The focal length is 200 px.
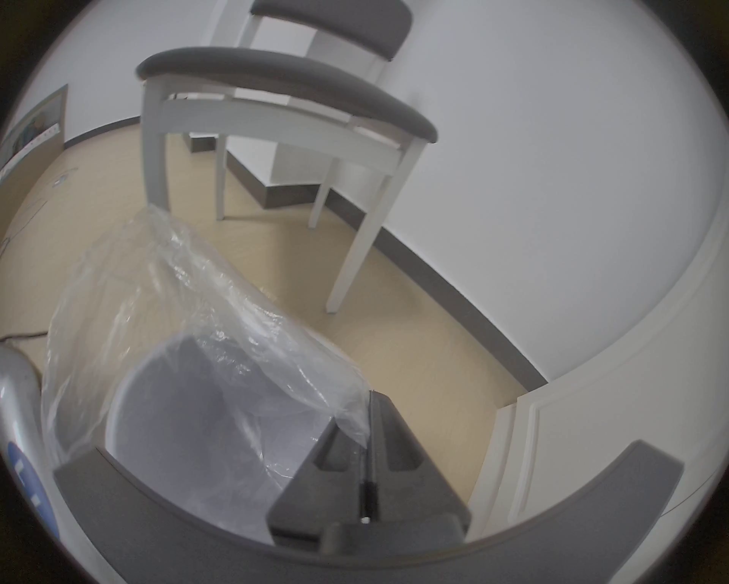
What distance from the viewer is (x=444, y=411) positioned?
0.437 m

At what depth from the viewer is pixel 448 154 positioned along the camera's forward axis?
0.494 meters

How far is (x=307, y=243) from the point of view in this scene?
2.103 feet

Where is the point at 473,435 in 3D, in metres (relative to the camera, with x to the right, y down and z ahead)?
(0.294, 0.382, 0.415)

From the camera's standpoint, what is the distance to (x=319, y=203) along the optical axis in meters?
0.636

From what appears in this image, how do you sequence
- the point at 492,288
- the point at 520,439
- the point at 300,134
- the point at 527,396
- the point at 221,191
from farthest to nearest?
the point at 492,288 → the point at 221,191 → the point at 527,396 → the point at 520,439 → the point at 300,134

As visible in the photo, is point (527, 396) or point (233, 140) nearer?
point (527, 396)

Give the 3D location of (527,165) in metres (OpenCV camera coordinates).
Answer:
(0.442, -0.345, 0.375)

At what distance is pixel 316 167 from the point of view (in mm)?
699

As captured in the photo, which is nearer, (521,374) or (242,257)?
(242,257)

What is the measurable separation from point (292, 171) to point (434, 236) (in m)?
0.572

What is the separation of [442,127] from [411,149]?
41.8 centimetres

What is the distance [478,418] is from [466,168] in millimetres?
728

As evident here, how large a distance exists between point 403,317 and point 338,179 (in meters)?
0.632

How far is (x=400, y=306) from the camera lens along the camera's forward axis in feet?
2.051

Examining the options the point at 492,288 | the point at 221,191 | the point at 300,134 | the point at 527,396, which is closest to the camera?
the point at 300,134

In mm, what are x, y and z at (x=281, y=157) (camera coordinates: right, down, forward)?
(-287, -464, 563)

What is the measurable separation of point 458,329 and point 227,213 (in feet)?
3.043

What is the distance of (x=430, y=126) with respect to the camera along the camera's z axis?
0.201 m

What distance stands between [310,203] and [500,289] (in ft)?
2.729

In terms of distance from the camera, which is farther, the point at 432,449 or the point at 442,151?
the point at 442,151

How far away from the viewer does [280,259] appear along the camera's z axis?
0.549 meters

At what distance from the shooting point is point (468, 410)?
1.522ft
